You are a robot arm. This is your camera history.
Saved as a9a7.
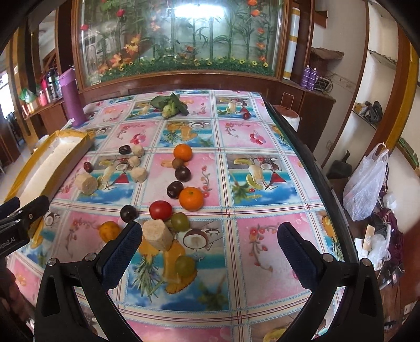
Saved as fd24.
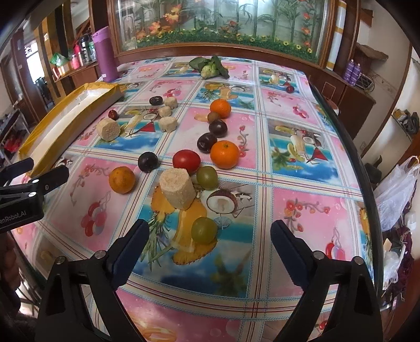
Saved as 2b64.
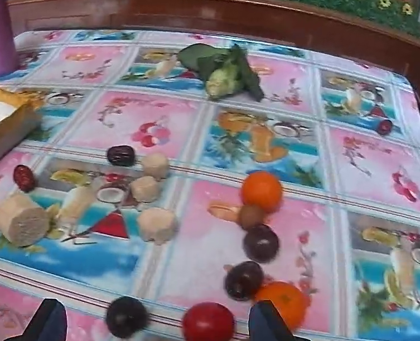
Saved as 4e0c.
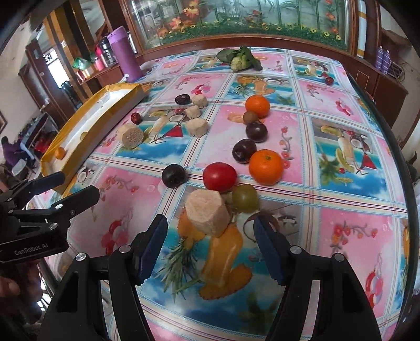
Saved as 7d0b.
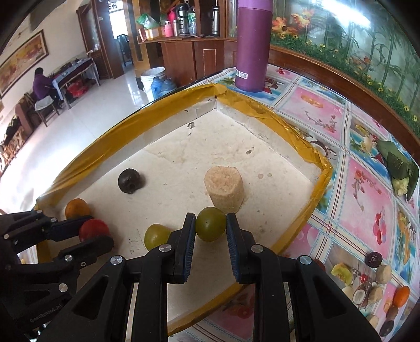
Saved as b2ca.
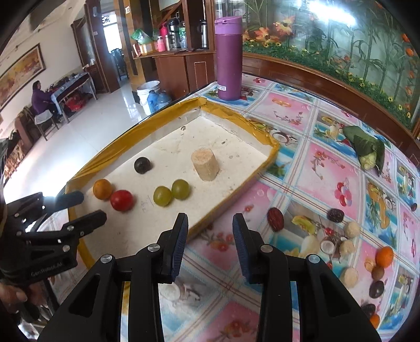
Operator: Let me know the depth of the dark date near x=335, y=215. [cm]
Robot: 16.0 cm
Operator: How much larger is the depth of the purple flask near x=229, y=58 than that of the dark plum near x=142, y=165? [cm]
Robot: 6.2 cm
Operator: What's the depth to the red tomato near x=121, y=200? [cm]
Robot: 18.8 cm
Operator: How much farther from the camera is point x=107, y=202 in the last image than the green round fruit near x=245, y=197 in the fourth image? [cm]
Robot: 7.7 cm
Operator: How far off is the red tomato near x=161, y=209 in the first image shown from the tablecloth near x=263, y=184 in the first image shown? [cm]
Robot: 17.6 cm
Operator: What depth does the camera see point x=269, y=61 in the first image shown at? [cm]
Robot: 105.3 cm
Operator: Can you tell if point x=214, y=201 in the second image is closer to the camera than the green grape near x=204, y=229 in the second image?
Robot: No
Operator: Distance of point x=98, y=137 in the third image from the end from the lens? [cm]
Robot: 25.6 cm
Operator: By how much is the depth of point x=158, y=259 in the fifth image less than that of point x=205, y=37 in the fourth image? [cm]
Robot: 82.1 cm
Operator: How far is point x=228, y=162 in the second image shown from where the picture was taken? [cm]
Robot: 18.5 cm
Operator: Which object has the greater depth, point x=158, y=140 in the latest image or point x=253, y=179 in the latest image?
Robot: Point x=158, y=140 in the latest image
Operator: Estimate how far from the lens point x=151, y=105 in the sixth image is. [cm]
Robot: 149.1 cm
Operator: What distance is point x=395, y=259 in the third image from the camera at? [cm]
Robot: 26.2 cm
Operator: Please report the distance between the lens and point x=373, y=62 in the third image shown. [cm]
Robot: 120.5 cm
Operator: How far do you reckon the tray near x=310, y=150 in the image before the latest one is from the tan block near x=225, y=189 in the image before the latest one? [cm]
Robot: 10.0 cm
